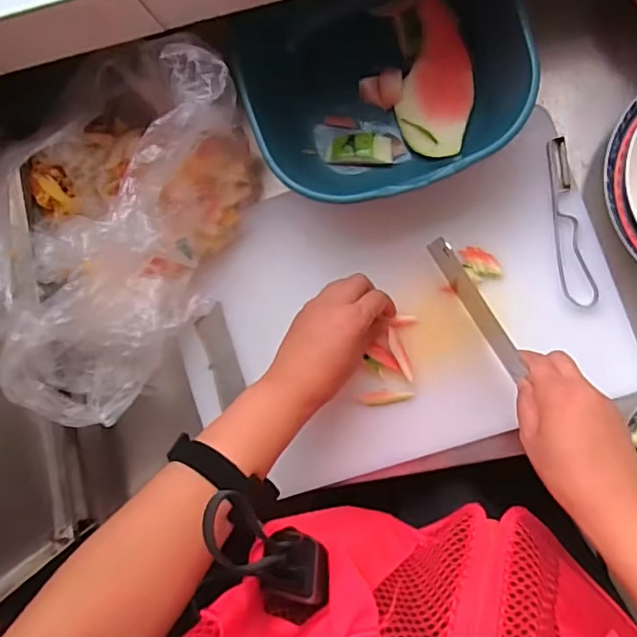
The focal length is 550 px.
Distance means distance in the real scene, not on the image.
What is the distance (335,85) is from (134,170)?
10.43 inches

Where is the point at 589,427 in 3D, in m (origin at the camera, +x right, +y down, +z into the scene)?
(0.194, 0.077, 0.402)

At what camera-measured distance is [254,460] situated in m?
0.425

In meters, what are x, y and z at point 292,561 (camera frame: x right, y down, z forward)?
(-0.019, 0.176, 0.417)

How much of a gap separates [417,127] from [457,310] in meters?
0.184

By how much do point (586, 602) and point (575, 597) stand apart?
0.034 ft

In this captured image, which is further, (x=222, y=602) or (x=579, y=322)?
(x=579, y=322)

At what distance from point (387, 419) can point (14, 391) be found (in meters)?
0.344

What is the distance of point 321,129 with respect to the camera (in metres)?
0.559

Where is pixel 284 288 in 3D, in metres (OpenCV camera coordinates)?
(-0.037, -0.033, 0.593)

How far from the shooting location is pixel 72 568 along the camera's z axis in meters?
0.348

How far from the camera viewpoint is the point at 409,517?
0.641 meters

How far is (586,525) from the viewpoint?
389mm

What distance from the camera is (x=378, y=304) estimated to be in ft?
1.631

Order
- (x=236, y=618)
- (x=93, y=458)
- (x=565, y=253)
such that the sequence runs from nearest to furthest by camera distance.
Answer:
1. (x=236, y=618)
2. (x=565, y=253)
3. (x=93, y=458)

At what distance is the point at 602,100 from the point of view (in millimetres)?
537

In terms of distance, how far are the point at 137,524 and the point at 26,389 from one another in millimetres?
181

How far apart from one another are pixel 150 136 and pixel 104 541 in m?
0.288

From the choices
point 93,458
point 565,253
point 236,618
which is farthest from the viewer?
point 93,458

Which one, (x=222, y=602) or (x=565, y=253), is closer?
(x=222, y=602)

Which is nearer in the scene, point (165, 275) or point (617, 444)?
point (617, 444)

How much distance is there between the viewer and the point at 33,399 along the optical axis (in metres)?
0.481

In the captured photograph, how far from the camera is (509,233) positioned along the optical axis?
0.537m
